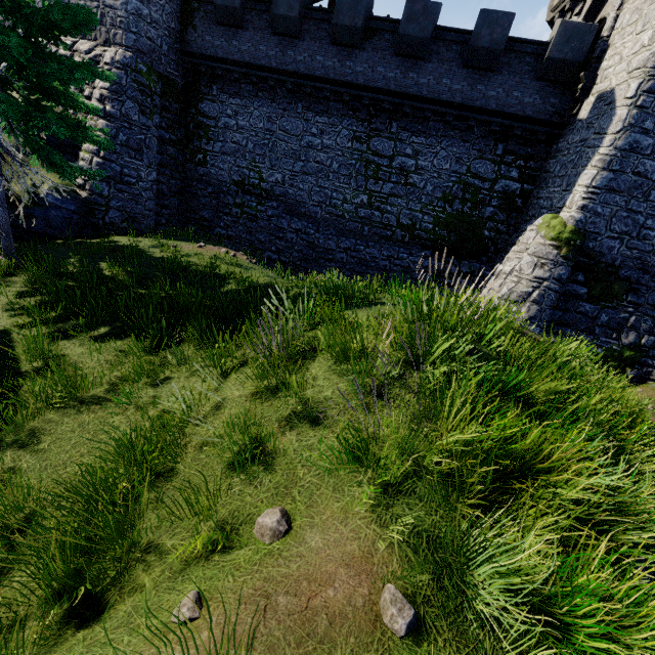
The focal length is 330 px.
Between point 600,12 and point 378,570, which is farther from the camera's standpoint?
point 600,12

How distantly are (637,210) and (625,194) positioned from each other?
0.73 m

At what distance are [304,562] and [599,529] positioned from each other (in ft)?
10.6

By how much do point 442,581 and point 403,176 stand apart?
17.1m

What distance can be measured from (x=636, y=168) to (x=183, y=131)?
21.0 meters

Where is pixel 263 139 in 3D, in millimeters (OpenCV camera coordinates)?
(-3482, -10223, 17828)

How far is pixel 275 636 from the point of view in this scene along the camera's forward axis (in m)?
2.20

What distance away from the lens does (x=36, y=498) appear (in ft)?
13.5

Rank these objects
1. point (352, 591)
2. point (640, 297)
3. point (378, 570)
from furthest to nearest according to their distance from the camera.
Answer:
point (640, 297)
point (378, 570)
point (352, 591)

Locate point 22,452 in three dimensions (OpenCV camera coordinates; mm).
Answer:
(-4478, 1838, 4801)

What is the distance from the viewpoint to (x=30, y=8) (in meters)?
7.80

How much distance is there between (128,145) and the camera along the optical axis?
15.2 meters

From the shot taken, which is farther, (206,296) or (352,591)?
(206,296)

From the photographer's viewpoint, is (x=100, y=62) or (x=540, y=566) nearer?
(x=540, y=566)

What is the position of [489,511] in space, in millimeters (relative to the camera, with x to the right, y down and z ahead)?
(1677, 1900, 3387)

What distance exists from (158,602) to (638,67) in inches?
690

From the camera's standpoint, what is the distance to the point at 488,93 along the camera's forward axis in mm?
14141

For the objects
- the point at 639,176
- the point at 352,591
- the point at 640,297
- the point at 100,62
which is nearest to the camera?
the point at 352,591

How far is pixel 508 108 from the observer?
46.3ft

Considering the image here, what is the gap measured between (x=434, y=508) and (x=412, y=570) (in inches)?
32.0

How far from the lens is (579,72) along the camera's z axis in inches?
517

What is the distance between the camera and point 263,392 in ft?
16.1

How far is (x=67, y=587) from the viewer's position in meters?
3.29
